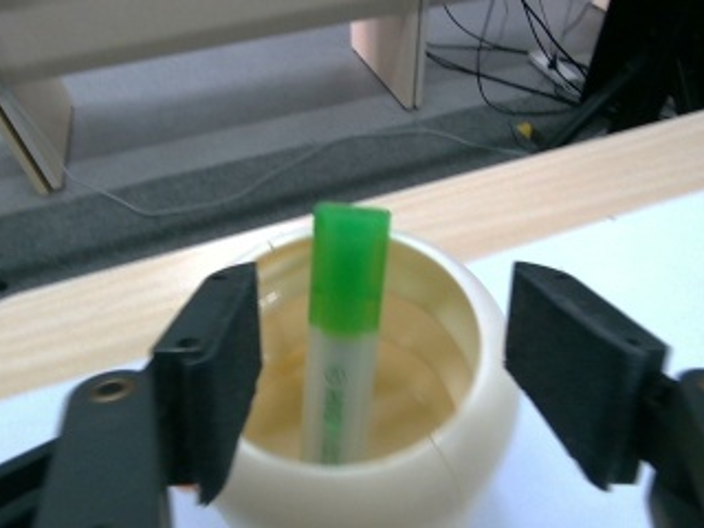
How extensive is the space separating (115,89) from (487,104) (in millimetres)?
1443

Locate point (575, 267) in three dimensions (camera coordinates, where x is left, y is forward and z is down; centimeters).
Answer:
(-14.2, 30.6, 0.2)

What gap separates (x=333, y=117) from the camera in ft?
5.536

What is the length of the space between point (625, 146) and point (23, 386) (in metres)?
0.468

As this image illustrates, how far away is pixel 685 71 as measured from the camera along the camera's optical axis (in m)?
1.209

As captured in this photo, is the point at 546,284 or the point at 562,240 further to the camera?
the point at 562,240

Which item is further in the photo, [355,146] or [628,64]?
[355,146]

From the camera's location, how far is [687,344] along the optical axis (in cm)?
26.5

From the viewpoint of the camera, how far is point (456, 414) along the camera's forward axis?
0.120m

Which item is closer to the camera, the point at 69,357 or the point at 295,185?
the point at 69,357

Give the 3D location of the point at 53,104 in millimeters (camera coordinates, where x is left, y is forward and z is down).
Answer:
(1006, 1585, -538)

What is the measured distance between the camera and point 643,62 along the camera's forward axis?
124.9 cm

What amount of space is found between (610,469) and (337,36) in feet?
7.597

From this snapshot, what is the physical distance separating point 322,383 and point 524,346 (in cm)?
8.7

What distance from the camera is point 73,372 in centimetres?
27.0

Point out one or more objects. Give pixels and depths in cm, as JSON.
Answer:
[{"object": "cream bowl", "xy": [478, 438], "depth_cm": 12.0}]

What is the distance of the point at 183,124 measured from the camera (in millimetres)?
1695

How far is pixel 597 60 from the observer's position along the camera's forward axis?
4.254 feet
